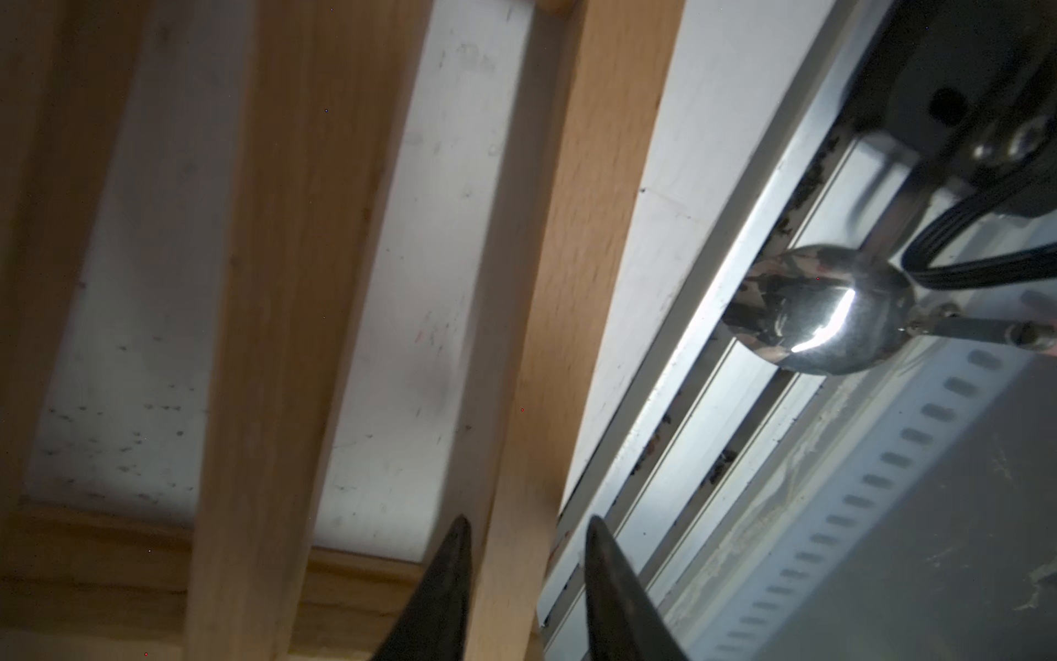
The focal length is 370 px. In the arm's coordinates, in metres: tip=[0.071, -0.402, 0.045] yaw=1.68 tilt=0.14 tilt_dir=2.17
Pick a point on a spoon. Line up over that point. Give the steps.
Spoon: pixel (823, 310)
Where the gripper would land: (513, 441)
Gap right in the image ≈ 0.091 m
Gap up in the image ≈ 0.043 m
Image right, in the arm's axes = (cos(yaw), sin(yaw)) = (cos(1.68), sin(1.68)) = (-0.109, 0.994)
Image up, in the arm's axes = (-sin(yaw), cos(yaw)) = (-0.994, -0.109)
Move = gap right × image right + gap up × image up = 0.091 × (-0.109, 0.994) + 0.043 × (-0.994, -0.109) = (-0.053, 0.086) m
Goal = tip + move = (0.071, -0.402) + (-0.053, 0.086) = (0.018, -0.316) m
Length of the move = √((-0.053)² + 0.086²) = 0.101 m
Lined up to begin with (within 0.02 m)? 0.101 ≥ 0.02, so no
